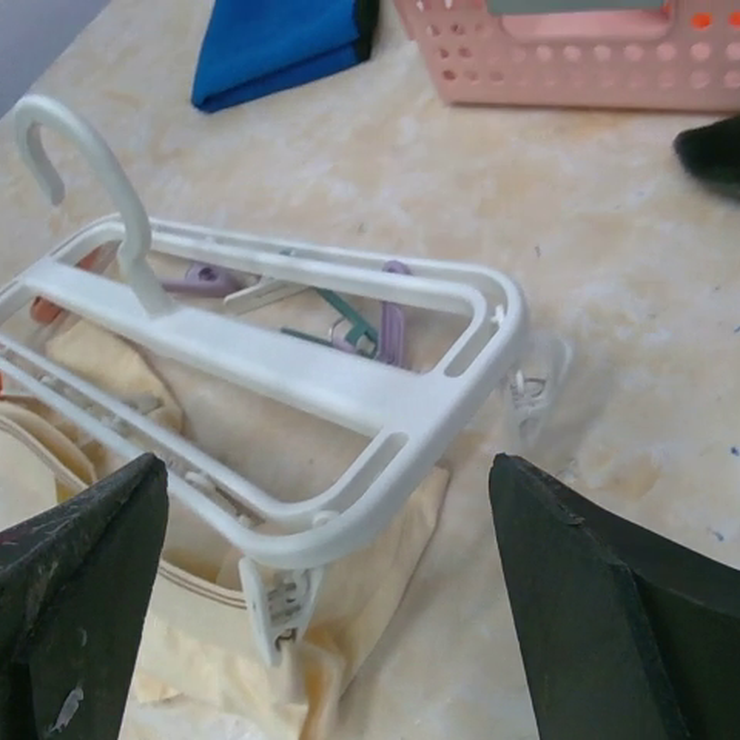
After mirroring the image top-to-bottom, is the basket near [699, 54] on the left or right side?
1) left
2) right
2)

Which image direction, right or left, takes a centred tool away from the basket near [699, 54]?
1) left
2) right
1)

